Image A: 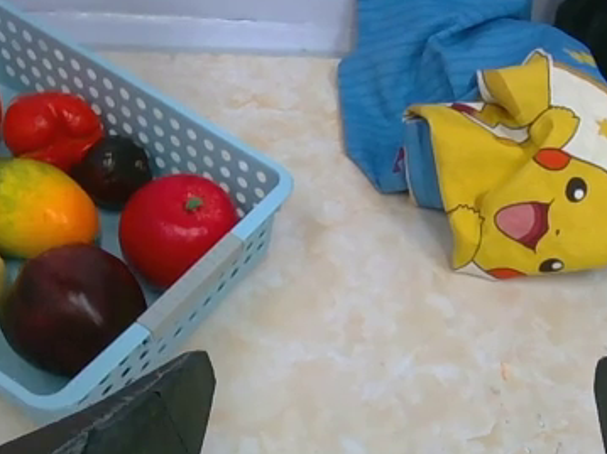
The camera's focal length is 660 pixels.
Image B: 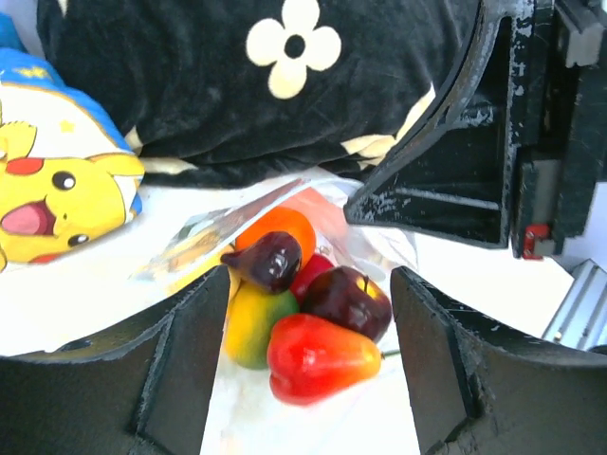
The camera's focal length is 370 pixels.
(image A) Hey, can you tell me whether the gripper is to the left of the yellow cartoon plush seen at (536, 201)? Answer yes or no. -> Yes.
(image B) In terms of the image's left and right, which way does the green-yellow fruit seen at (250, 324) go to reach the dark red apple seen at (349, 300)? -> right
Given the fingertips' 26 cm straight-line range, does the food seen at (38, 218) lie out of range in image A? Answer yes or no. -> Yes.
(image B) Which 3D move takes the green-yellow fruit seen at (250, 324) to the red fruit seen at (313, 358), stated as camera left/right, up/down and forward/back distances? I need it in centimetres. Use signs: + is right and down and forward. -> [+4.9, +1.0, -4.9]
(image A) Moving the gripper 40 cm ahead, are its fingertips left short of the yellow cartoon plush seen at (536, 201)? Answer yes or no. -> No.
